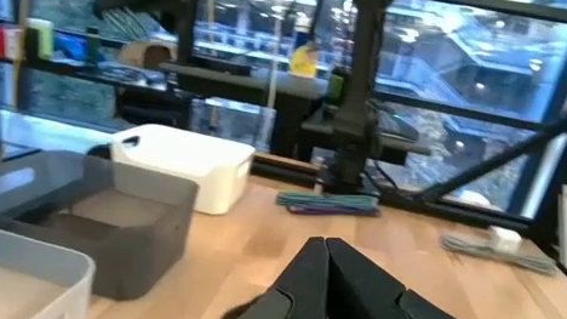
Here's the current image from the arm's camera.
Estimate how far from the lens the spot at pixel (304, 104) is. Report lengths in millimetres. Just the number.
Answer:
1083
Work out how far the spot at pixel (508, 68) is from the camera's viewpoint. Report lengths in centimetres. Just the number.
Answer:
307.6
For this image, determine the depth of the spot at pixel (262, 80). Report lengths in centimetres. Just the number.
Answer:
112.9
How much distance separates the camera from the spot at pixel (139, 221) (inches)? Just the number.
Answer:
19.1
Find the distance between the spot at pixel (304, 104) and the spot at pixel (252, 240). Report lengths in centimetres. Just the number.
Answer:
63.0
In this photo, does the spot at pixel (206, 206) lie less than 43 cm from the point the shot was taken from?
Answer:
No
